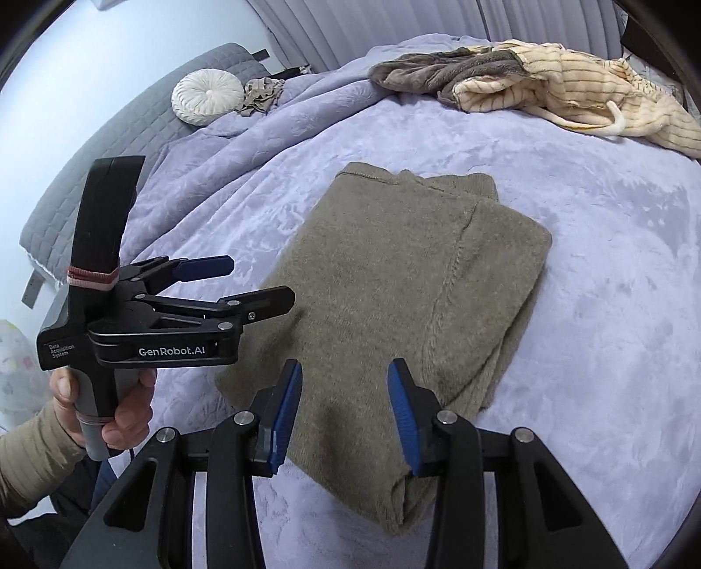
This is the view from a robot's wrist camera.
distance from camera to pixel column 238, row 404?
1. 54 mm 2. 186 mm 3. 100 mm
2

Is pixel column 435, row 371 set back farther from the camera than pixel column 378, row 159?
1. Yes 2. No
2

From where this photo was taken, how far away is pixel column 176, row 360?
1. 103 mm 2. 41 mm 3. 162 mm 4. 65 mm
1

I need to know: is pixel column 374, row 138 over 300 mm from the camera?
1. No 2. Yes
2

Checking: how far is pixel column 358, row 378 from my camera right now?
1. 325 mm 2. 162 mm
2

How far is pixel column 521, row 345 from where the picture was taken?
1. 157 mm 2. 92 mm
1

